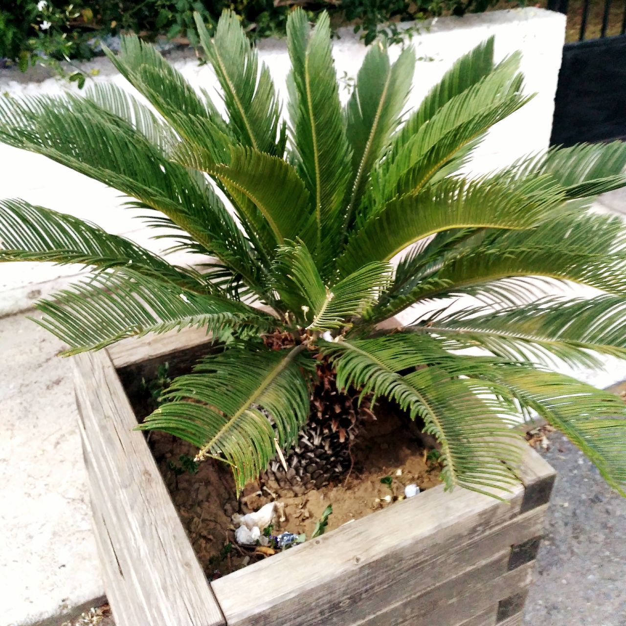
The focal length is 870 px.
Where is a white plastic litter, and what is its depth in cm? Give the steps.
Pixel: (257, 517)
Endpoints: (234, 524), (275, 511)
Apparent size = √((275 - 234)² + (524 - 511)²) = 43 px
Actual size ≈ 8.5 cm
Distance = focal length · actual size / apparent size = 870 · 8.5 / 43 = 172.0 cm
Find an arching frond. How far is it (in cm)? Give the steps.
Pixel: (319, 125)
Endpoints: (300, 9), (332, 257)
Apparent size = √((332 - 300)² + (257 - 9)²) = 250 px
Actual size ≈ 47.2 cm
Distance = focal length · actual size / apparent size = 870 · 47.2 / 250 = 164.3 cm
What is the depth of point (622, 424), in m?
1.354
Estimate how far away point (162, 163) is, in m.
1.603
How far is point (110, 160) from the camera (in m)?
1.570
